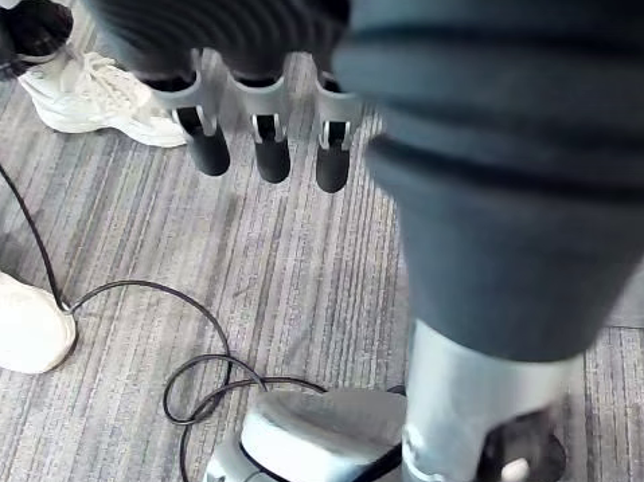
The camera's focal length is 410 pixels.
### If you measured from the camera, would point (331, 324) or point (288, 430) be closer?
Point (288, 430)

### Tell me the distance between the camera and point (602, 357). (Unit: cm)
~43.8 centimeters

### which is deeper point (116, 86) or point (270, 4)
Point (116, 86)

